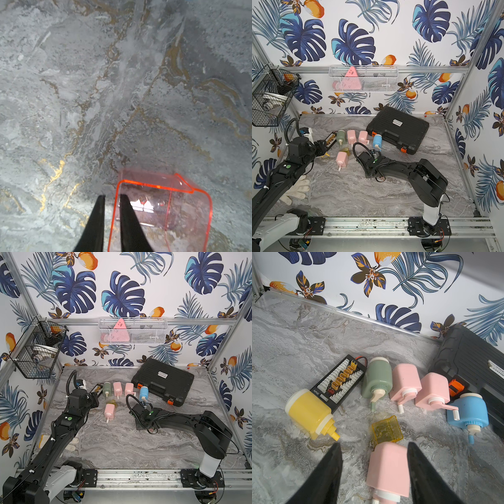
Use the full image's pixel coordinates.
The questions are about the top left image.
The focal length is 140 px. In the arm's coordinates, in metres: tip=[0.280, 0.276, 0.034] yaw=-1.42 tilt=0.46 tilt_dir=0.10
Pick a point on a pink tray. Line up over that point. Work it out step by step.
Pink tray: pixel (163, 209)
Going straight down, the gripper lands at: (114, 187)
Gap right in the image: about 0.042 m
Gap up in the image: about -0.018 m
Image right, in the arm's axes = (cos(yaw), sin(yaw)) = (cos(-1.42), sin(-1.42)) = (0.150, -0.989)
Image up, in the arm's axes = (-sin(yaw), cos(yaw)) = (0.989, 0.150)
Move = gap right * image right + gap up * image up = 0.042 * (0.150, -0.989) + (-0.018) * (0.989, 0.150) = (-0.012, -0.044) m
Target = tip + move = (0.280, 0.276) + (-0.012, -0.044) = (0.268, 0.232) m
Distance to move = sqrt((-0.012)^2 + (-0.044)^2) = 0.046 m
Already lined up (within 0.02 m)? 0.046 >= 0.02, so no
